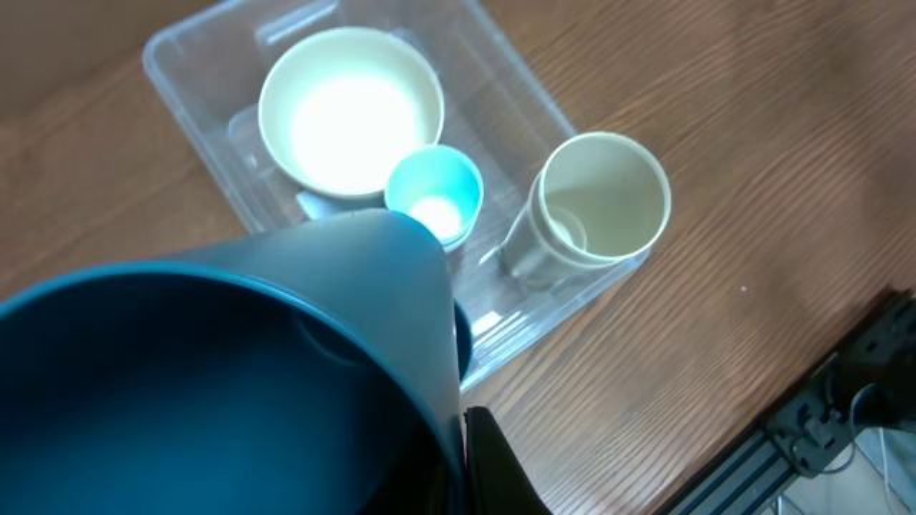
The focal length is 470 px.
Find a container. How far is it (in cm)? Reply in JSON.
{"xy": [211, 55], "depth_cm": 41.3}
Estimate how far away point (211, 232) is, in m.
0.492
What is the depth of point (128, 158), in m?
0.500
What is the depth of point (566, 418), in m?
0.485
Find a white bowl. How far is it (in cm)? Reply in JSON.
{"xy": [351, 108], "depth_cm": 48.6}
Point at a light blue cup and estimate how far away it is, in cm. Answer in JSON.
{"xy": [434, 190], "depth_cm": 42.4}
